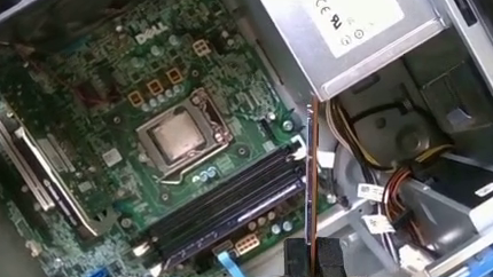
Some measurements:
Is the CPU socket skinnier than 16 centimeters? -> Yes.
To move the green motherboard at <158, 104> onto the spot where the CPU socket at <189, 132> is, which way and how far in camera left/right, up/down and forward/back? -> 2.6 centimeters to the right, 2.3 centimeters down, 0.1 centimeters back.
